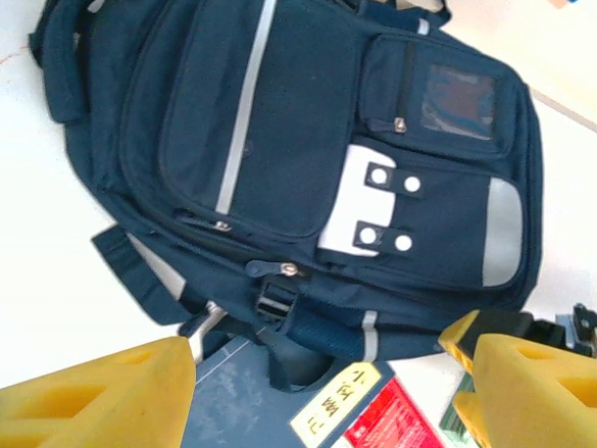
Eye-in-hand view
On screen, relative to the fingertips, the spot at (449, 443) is lower.
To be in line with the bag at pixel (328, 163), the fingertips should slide 0.3 centimeters to the left.
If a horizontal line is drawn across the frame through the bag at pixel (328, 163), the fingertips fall below it.
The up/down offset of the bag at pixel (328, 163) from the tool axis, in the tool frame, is 4.8 centimeters down.
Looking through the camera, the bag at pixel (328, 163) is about 35.6 centimeters away.
